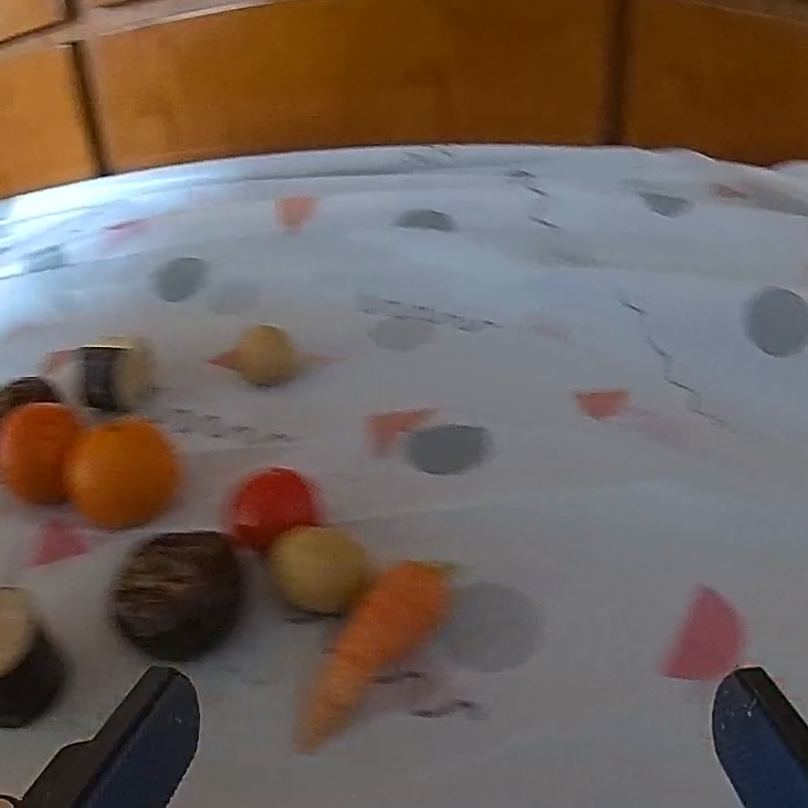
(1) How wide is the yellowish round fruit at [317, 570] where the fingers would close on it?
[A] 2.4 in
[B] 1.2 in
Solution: B
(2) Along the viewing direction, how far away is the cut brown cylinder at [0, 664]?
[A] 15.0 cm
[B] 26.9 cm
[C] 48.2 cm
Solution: A
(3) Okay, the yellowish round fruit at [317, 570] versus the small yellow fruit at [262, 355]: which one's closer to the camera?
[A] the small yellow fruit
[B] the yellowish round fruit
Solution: B
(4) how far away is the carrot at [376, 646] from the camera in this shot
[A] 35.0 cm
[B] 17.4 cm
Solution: B
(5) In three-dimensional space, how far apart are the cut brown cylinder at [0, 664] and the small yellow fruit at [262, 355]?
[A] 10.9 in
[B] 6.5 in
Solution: B
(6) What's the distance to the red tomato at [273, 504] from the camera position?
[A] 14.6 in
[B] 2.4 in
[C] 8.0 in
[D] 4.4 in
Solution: C
